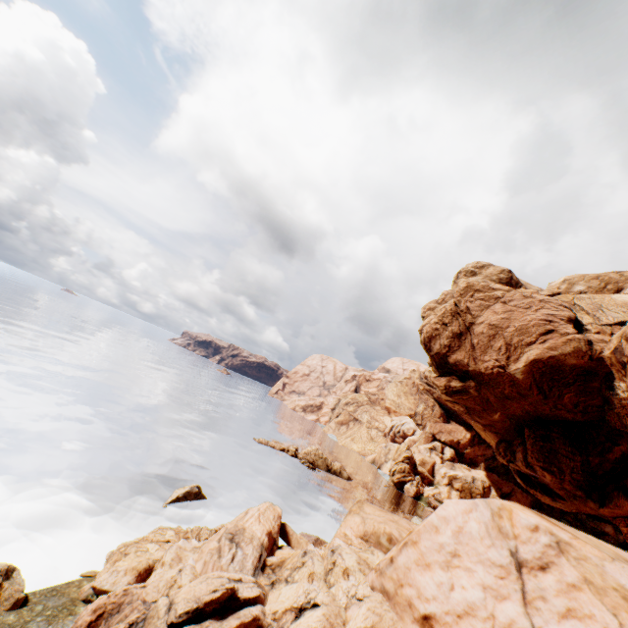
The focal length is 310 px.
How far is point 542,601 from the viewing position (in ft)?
26.0

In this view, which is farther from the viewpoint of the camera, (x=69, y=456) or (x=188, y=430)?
(x=188, y=430)

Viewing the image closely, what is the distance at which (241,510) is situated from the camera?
1046 inches

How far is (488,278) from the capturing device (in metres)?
50.2

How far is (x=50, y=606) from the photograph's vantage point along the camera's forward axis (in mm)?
12078

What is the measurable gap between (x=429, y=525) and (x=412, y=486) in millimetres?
57159

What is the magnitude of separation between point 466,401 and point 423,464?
32712 mm

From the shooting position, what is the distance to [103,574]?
1285 cm

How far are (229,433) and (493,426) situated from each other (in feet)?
123

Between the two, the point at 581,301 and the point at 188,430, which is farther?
the point at 188,430

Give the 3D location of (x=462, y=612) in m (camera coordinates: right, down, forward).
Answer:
(3.96, 7.96, 8.37)

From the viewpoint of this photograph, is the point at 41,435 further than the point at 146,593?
Yes

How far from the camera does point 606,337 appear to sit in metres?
30.5

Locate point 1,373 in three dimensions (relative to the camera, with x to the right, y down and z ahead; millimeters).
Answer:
(-33872, 6434, 34031)

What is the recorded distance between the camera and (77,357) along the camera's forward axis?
55.9m

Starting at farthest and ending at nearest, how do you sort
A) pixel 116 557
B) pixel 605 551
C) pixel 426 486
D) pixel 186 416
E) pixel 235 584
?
pixel 426 486 > pixel 186 416 > pixel 116 557 > pixel 235 584 > pixel 605 551

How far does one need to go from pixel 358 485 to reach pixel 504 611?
47.8m

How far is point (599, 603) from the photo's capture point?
7.52m

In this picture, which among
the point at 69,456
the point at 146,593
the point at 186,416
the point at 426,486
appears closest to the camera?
the point at 146,593

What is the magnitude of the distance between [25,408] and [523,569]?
122 ft

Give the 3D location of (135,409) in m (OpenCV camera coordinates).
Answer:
(-23.36, 12.55, 41.19)

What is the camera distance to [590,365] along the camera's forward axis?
29.6m

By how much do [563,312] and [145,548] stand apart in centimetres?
4032
